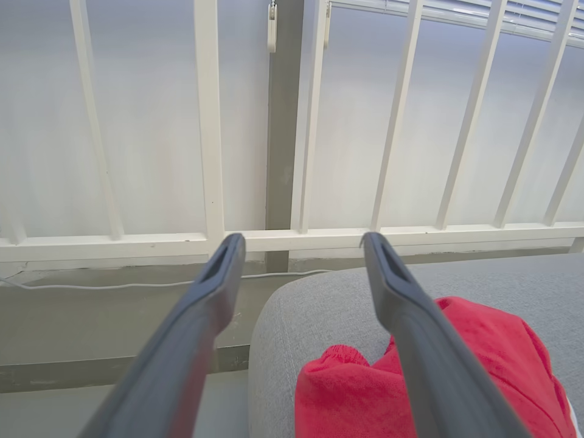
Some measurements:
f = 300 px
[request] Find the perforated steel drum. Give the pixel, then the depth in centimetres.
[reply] The camera can't see the perforated steel drum from here.
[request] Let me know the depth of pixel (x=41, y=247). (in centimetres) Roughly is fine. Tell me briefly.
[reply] 59 cm from the camera.
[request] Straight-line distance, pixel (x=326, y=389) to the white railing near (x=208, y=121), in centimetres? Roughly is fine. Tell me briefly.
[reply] Somewhere around 50 cm.
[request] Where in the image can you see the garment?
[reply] (x=511, y=359)
